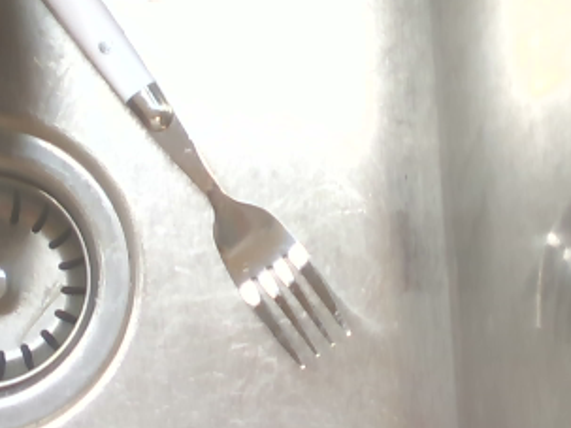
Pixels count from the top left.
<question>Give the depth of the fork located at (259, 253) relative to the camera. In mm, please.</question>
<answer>About 405 millimetres.</answer>
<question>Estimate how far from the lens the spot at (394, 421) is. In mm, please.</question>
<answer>I'd estimate 400 millimetres.</answer>
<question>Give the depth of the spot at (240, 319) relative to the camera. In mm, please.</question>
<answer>Around 404 millimetres.</answer>
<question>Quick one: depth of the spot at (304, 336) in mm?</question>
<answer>That's 403 millimetres.</answer>
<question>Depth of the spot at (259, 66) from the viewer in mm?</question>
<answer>Around 411 millimetres.</answer>
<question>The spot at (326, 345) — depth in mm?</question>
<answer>That's 403 millimetres.</answer>
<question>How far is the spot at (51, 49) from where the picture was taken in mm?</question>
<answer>I'd say 409 millimetres.</answer>
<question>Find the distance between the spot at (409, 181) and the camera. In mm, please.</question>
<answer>Roughly 404 millimetres.</answer>
